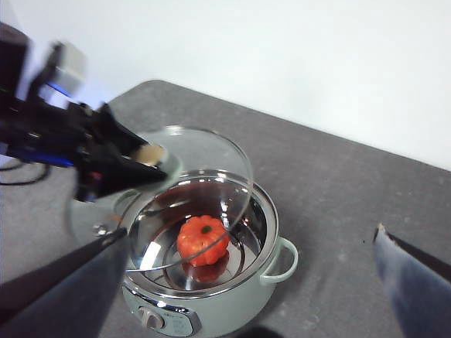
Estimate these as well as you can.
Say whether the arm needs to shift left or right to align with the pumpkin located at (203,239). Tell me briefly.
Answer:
Compared with the jaws, the pumpkin located at (203,239) is off to the left.
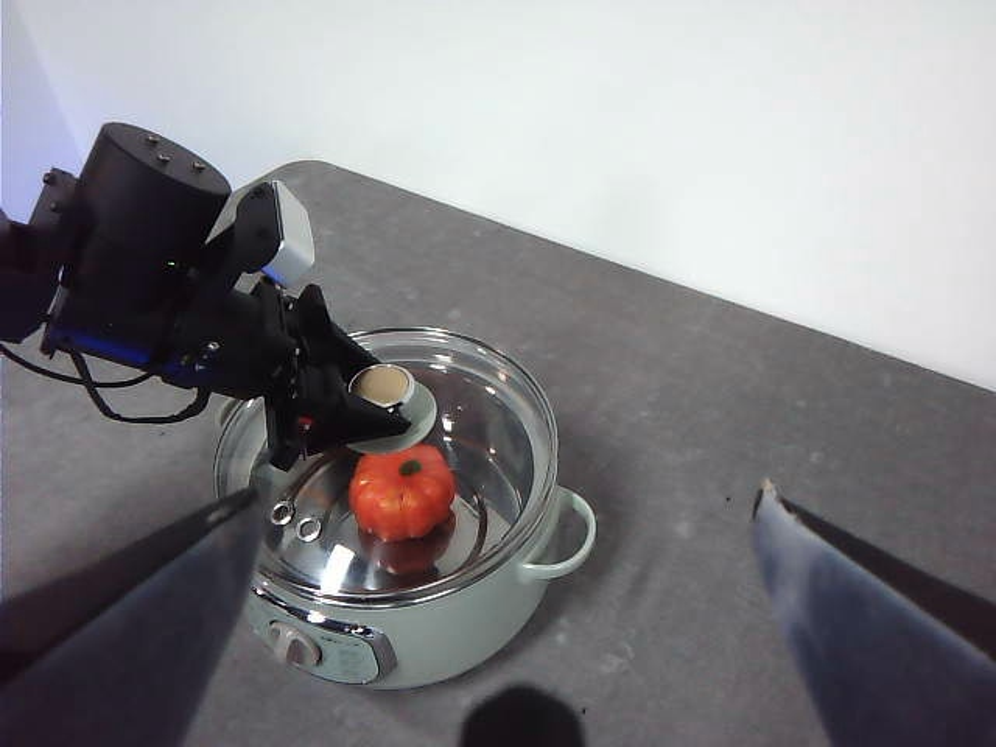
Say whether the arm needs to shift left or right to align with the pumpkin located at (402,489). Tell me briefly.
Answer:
Compared with the jaws, the pumpkin located at (402,489) is off to the left.
